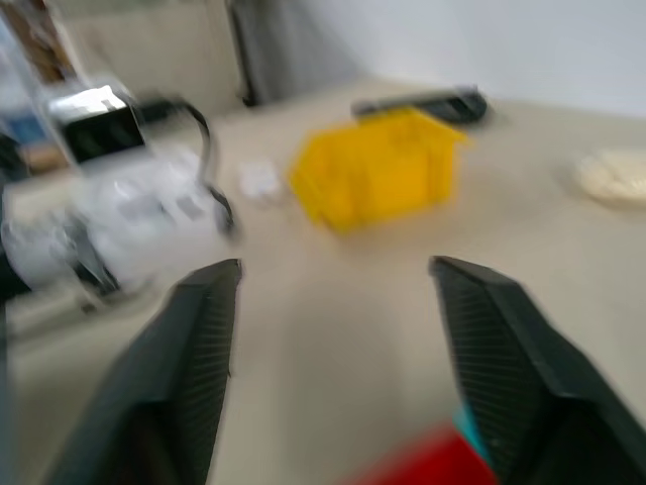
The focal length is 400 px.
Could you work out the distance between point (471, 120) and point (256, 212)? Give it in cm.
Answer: 39.5 cm
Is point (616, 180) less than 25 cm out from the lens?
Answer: no
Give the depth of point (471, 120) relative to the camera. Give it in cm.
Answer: 64.2 cm
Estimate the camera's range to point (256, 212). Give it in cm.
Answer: 48.2 cm
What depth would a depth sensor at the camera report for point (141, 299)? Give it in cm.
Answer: 37.2 cm
